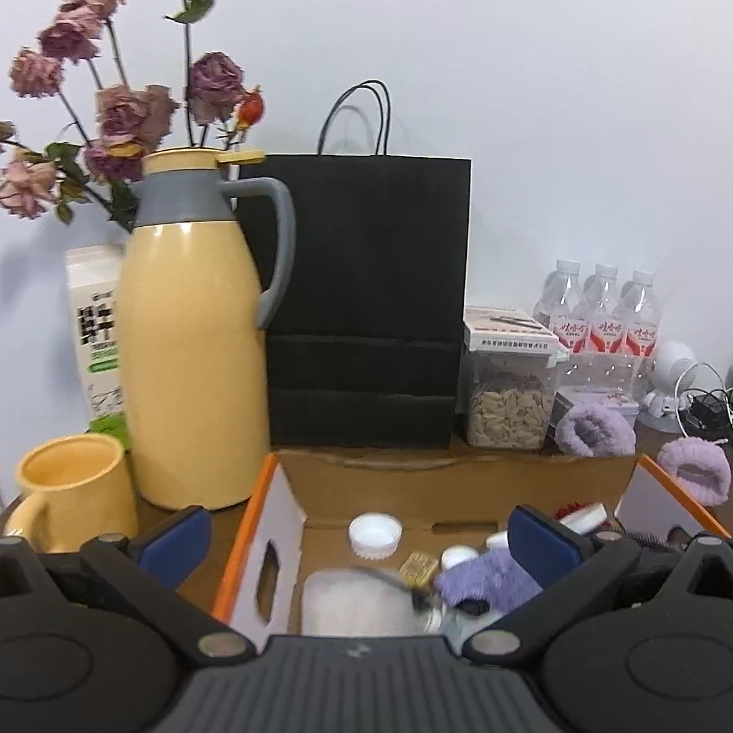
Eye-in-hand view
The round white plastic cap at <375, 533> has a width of 40 millimeters.
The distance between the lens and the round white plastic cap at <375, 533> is 349 millimeters.
